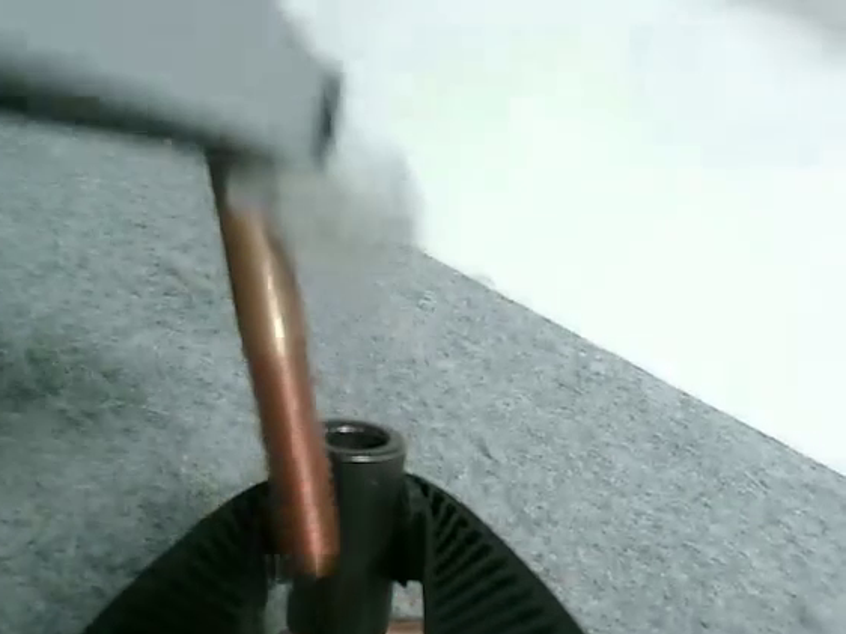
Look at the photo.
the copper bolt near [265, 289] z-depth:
11 cm.
